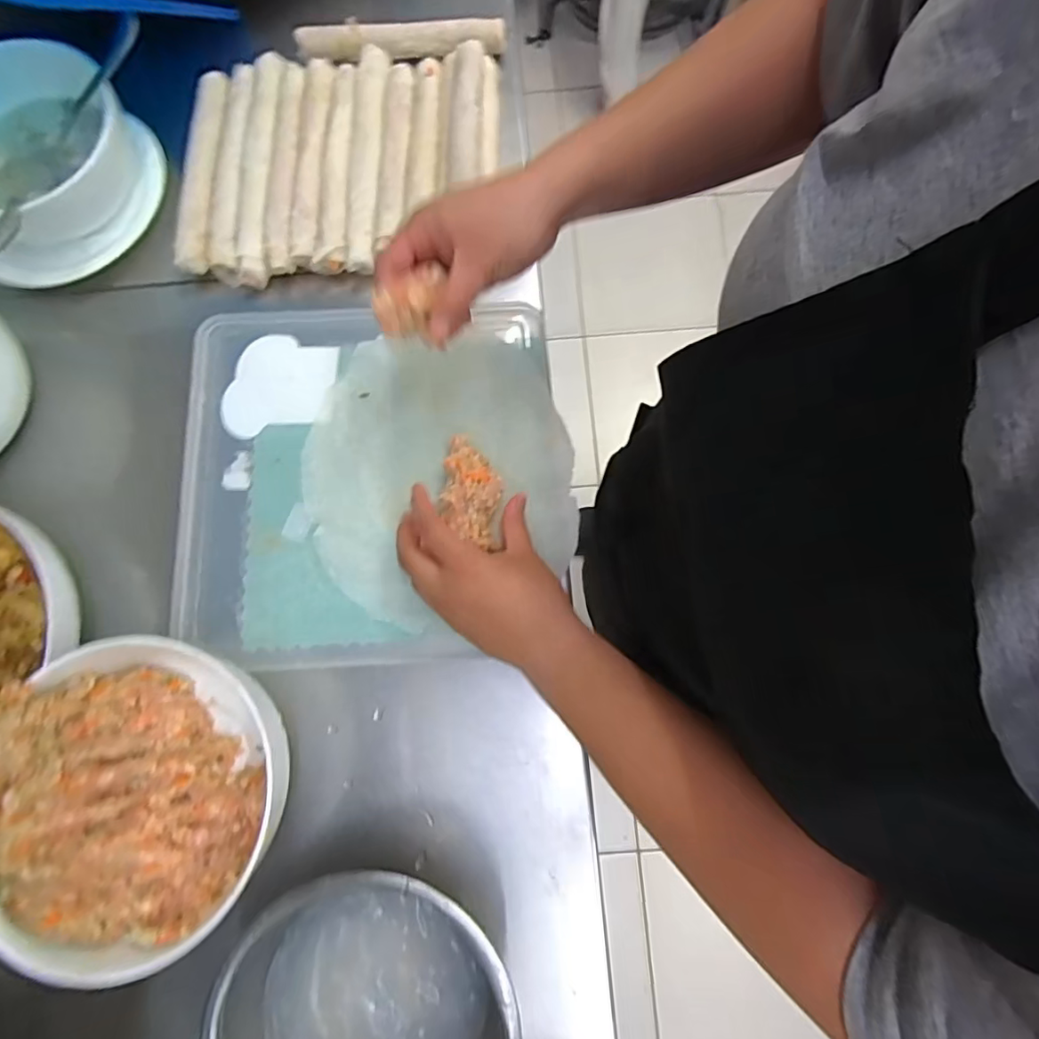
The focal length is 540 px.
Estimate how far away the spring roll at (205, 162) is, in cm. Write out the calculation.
Edge pixels: (211, 71), (190, 273)
Physical span ≈ 18.6 cm
Apparent span = √((211 − 190)² + (273 − 71)²) = 203 px
Distance from the camera = focal length × physical span ÷ apparent span = 540 × 18.6 ÷ 203 = 49.5 cm
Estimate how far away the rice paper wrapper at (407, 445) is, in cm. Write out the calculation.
Edge pixels: (420, 339), (420, 631)
Physical span ≈ 23.7 cm
Apparent span = 631 − 339 = 292 px
Distance from the camera = focal length × physical span ÷ apparent span = 540 × 23.7 ÷ 292 = 43.8 cm
